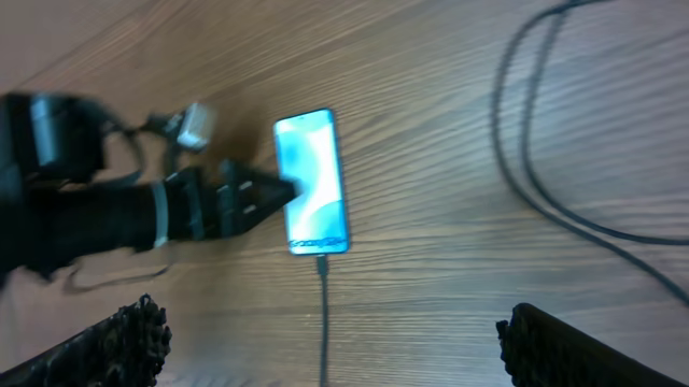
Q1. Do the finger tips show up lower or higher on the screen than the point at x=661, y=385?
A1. higher

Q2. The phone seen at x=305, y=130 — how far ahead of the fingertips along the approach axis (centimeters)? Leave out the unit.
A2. 30.8

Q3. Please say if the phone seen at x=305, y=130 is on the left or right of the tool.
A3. left

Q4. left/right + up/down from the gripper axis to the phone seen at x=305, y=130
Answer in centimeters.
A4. 4.2 to the left, 2.8 down

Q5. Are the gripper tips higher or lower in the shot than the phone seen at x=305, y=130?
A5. lower

